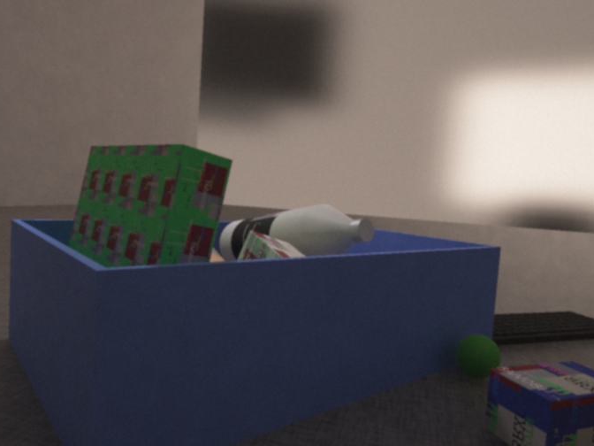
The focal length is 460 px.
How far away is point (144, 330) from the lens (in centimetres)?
35.5

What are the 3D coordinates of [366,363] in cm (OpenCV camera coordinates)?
(8.1, 16.3, 53.0)

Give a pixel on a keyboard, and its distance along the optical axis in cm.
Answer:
(551,327), 83.1 cm

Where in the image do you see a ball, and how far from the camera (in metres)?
[478,356], 0.595 metres

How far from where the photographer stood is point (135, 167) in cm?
49.6

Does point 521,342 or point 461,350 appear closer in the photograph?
point 461,350

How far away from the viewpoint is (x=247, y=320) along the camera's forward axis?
0.417 m

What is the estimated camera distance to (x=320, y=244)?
0.608m

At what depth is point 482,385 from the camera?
1.943 ft

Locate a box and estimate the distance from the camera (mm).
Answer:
[560, 406], 411 mm

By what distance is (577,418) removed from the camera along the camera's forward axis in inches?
16.53

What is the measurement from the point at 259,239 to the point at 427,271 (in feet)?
0.725

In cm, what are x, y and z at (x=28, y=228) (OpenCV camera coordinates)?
(-31.9, 0.7, 54.4)

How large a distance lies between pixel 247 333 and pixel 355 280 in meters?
0.145

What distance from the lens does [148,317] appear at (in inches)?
14.04

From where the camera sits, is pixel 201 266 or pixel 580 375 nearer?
pixel 201 266

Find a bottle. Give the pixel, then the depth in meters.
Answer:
(300, 231), 0.618 meters

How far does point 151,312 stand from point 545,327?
0.751 metres

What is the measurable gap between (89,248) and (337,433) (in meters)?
0.363

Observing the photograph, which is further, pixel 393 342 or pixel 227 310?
pixel 393 342

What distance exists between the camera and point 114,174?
54.5 cm
